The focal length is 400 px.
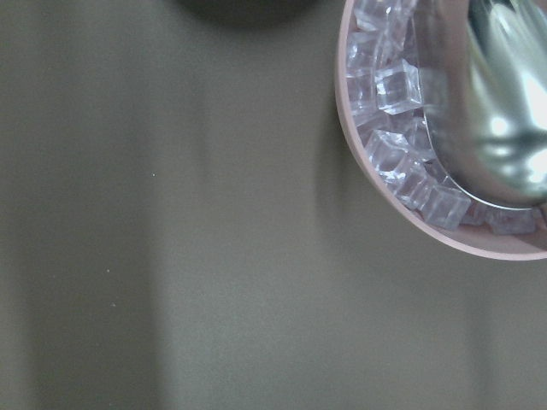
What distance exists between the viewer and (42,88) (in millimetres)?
265

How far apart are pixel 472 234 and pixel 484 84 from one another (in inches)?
3.38

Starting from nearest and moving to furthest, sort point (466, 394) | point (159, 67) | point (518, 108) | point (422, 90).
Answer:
point (518, 108) < point (422, 90) < point (159, 67) < point (466, 394)

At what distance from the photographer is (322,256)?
29.7 cm

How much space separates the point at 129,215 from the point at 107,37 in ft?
0.401

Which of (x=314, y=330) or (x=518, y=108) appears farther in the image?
(x=314, y=330)

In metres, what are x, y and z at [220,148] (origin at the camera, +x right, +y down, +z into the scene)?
(-0.038, -0.040, 0.282)

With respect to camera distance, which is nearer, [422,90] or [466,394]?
[422,90]

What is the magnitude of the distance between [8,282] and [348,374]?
0.845 ft

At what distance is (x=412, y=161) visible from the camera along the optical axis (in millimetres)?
228

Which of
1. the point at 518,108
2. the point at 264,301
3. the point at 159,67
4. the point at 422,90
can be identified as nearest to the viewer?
the point at 518,108

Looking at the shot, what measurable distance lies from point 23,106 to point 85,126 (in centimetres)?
4.1

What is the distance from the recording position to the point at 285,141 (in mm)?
286

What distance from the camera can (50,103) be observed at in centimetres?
26.6

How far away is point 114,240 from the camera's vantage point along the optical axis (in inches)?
10.99

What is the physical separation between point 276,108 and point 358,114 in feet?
0.247

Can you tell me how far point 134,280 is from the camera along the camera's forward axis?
28.3cm

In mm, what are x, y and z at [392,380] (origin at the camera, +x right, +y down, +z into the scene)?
(94, 140, 313)

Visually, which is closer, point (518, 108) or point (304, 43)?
point (518, 108)

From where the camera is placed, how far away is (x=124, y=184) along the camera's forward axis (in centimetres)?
27.6

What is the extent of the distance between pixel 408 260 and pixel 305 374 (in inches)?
4.65

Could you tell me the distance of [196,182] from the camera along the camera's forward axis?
0.925ft

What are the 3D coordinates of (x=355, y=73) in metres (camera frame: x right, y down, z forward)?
(0.047, -0.075, 0.228)
